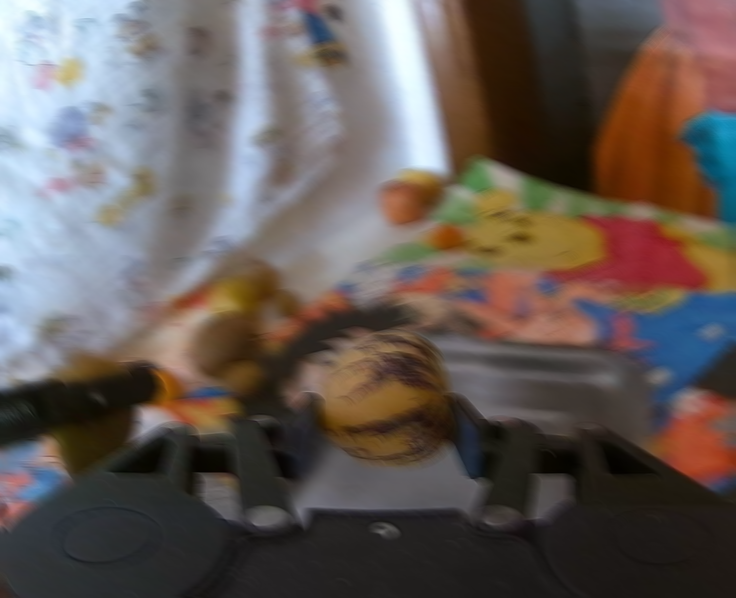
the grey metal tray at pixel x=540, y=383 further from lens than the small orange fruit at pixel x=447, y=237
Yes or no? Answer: No.
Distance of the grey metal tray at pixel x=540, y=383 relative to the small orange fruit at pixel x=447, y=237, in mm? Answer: Approx. 233 mm.
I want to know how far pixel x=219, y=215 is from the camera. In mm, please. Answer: Approx. 410 mm.
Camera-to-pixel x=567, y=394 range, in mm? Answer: Approx. 216 mm.
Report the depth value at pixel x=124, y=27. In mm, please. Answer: Approx. 258 mm.
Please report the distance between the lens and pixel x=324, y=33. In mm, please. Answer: Approx. 446 mm.
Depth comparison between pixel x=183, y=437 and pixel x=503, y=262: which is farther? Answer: Pixel x=503, y=262.
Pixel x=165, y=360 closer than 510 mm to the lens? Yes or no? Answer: Yes.
